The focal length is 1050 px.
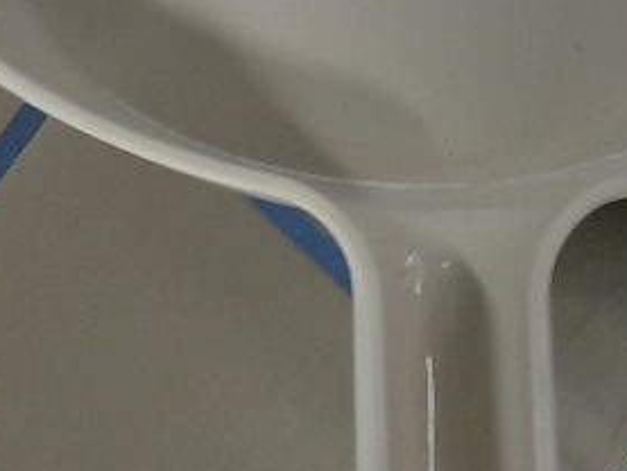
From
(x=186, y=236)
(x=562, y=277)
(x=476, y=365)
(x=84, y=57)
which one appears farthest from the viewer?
(x=186, y=236)

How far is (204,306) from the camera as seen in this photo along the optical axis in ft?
1.203

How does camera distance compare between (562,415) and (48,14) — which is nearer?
(48,14)

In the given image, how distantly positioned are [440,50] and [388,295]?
3.33 inches

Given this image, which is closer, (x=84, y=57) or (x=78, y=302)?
(x=84, y=57)

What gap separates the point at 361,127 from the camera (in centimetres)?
22.4

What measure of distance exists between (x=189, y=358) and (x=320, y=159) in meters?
0.164

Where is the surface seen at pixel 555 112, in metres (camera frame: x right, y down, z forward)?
(0.051, -0.026, 0.221)

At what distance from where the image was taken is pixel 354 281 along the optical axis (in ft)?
0.517

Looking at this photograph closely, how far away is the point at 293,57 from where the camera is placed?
8.94 inches

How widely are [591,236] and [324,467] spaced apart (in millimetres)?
120

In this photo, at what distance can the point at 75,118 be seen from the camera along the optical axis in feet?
0.576

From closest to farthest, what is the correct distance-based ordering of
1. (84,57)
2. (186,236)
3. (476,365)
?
(476,365) < (84,57) < (186,236)

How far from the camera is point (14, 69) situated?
18.3cm

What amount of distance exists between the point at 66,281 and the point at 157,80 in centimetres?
17.3

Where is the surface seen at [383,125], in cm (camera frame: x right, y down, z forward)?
(1.5, -2.3, 22.4)

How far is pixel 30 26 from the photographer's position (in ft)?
0.708

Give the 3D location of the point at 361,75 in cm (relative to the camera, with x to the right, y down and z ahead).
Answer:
(1.0, -3.3, 22.6)

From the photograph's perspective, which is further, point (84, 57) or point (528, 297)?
point (84, 57)

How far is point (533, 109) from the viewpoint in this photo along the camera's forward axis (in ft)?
0.726

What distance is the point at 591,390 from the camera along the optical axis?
1.107 feet

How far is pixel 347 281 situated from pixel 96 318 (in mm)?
95

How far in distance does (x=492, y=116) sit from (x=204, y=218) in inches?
6.40
